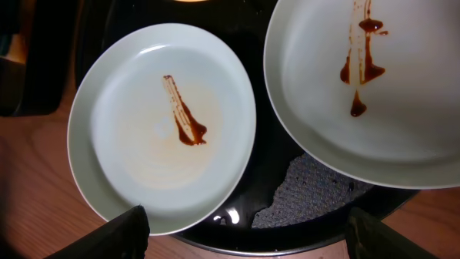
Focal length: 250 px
how far from the tray at pixel (x=308, y=224) are the gripper tips right now
I need it in cm. Digits only.
11.8
